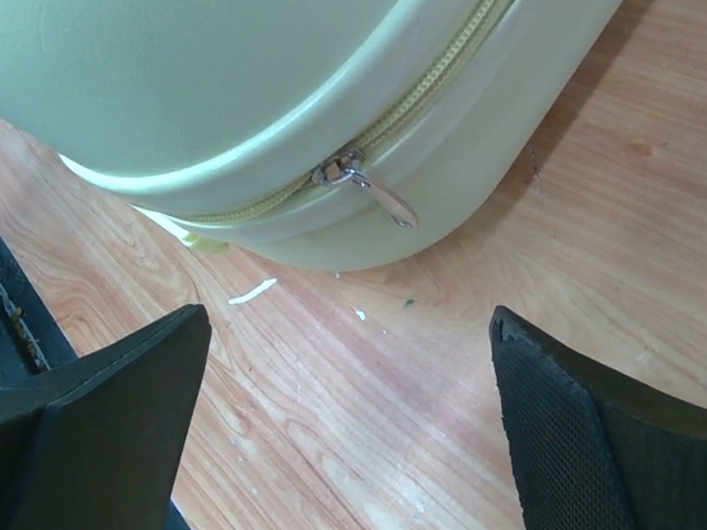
The zip slider sits 4.1 cm from the gripper's fingertips.
